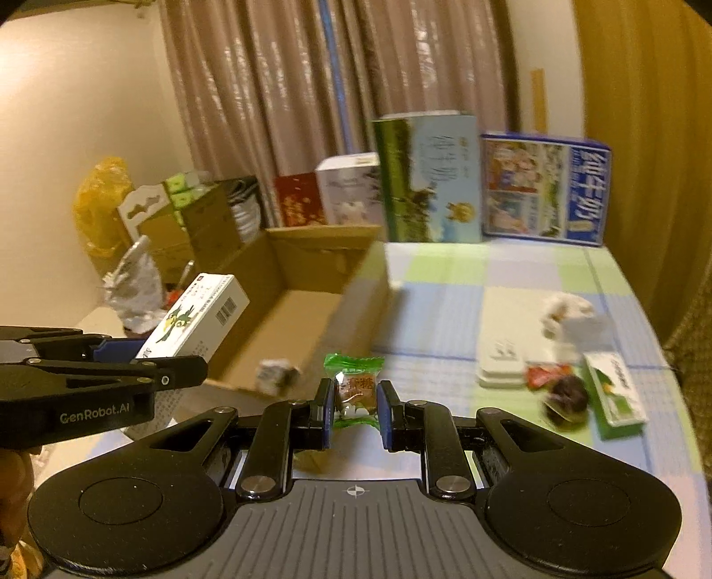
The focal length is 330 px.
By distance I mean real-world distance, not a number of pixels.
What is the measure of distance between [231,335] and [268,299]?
0.374 feet

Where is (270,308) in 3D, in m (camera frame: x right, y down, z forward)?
(-0.150, 0.001, 0.576)

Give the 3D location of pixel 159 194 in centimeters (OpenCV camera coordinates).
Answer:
(-98.0, -56.6, 139.1)

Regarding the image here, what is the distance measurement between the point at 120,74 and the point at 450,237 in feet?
6.416

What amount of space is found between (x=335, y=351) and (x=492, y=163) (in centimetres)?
50.8

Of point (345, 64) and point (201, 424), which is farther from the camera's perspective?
point (345, 64)

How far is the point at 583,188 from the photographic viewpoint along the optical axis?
52.2 cm

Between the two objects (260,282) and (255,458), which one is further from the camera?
(260,282)

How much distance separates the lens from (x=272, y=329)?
532 mm

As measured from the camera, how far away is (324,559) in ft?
0.128

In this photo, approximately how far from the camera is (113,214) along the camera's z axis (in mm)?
1172

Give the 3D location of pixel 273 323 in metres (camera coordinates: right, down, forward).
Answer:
(-0.137, 0.026, 0.544)

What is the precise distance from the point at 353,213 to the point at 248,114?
122.6 centimetres

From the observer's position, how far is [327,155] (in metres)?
1.539

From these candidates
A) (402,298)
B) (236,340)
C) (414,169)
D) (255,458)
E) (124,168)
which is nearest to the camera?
(255,458)

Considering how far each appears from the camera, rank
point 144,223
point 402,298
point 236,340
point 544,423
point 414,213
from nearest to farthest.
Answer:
point 544,423 → point 236,340 → point 402,298 → point 414,213 → point 144,223

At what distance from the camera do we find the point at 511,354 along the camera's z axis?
1.217 feet

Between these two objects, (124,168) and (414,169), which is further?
(124,168)

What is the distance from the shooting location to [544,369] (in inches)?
14.08

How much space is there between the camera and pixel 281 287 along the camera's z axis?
0.609m

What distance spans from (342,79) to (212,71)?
804mm

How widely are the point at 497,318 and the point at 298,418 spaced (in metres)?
0.441

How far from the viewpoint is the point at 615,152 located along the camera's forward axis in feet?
1.692
